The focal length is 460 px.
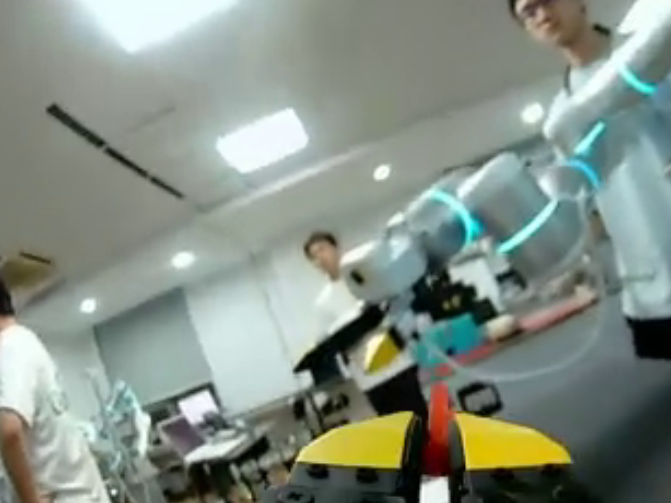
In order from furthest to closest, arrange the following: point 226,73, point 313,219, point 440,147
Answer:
point 313,219
point 440,147
point 226,73

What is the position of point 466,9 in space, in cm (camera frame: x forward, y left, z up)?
(261.4, -79.0, 156.5)

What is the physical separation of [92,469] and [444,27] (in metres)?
3.052

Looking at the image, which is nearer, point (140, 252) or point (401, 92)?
point (401, 92)

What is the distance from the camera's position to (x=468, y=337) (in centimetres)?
198.0

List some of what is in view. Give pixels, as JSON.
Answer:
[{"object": "tape", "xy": [436, 434]}]

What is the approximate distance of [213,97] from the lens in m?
2.659

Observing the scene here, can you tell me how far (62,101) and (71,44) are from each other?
0.414 meters

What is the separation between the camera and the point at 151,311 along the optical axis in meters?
5.648

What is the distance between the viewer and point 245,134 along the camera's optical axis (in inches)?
125.88

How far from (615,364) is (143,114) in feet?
8.696

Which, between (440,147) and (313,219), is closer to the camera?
(440,147)

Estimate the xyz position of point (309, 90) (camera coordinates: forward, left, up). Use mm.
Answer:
(2986, 205, 1064)

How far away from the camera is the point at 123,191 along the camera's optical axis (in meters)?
3.206

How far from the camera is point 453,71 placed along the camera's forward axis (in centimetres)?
335.4

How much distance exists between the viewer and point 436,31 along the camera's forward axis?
277.0 centimetres

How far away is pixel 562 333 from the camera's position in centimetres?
165.1

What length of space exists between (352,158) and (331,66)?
1357 millimetres
